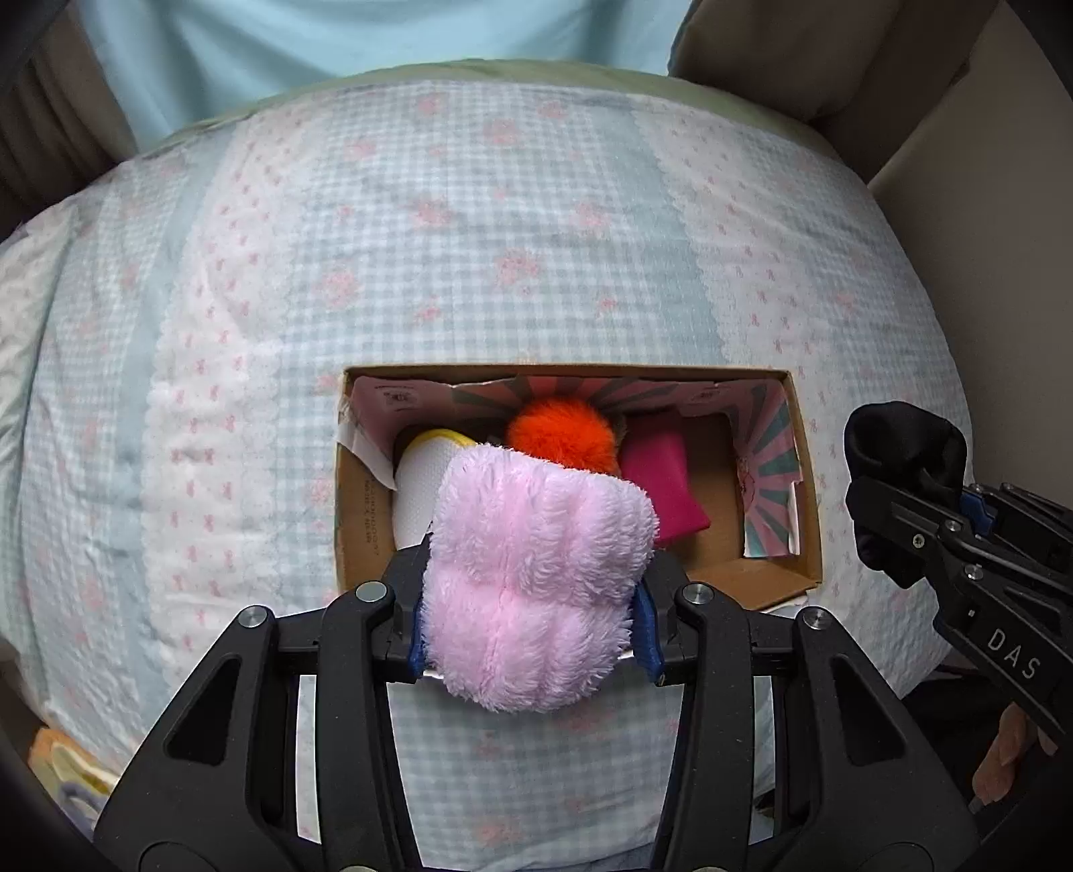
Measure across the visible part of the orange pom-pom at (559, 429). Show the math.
Real span ≈ 6.7 cm
Opposite edges: (511, 421), (614, 440)
Span in the image = √((614 - 511)² + (440 - 421)²) = 105 px
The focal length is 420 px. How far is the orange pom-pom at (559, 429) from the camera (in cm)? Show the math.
Distance = focal length · real span / span in the image = 420 · 6.7 / 105 = 26.8 cm
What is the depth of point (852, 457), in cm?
11.8
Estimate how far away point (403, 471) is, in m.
0.284
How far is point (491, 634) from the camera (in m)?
0.075
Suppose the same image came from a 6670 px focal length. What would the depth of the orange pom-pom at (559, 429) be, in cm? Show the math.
Distance = focal length · real span / span in the image = 6670 · 6.7 / 105 = 425.6 cm
